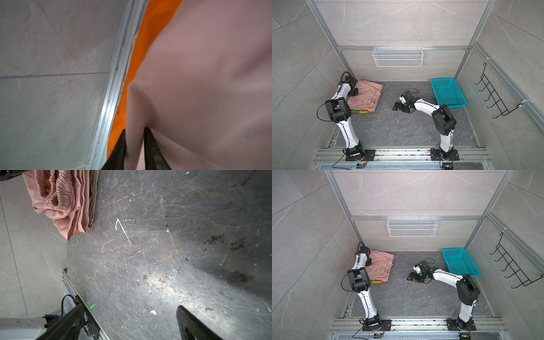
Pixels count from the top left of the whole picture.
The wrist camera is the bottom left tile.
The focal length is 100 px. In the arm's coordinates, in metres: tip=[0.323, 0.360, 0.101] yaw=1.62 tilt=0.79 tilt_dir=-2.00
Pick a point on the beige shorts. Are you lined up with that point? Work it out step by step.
Beige shorts: at (93, 199)
Going straight down, the gripper lands at: (164, 281)
Offset right in the picture ≈ -0.193 m
Offset up in the picture ≈ 0.166 m
Picture right, in the arm's axes = (cos(yaw), sin(yaw)) = (cos(1.62), sin(1.62)) = (-0.049, 0.999)
Picture up, in the arm's axes = (-sin(yaw), cos(yaw)) = (-0.999, -0.049)
Move = offset right · picture right + offset up · picture up = -0.193 · (-0.049, 0.999) + 0.166 · (-0.999, -0.049) = (-0.156, -0.201) m
Target = tip + move = (0.323, 0.360) + (-0.156, -0.201) = (0.167, 0.159) m
Distance to move = √((-0.156)² + (-0.201)²) = 0.254 m
Lined up (within 0.02 m)? 0.254 ≥ 0.02, so no
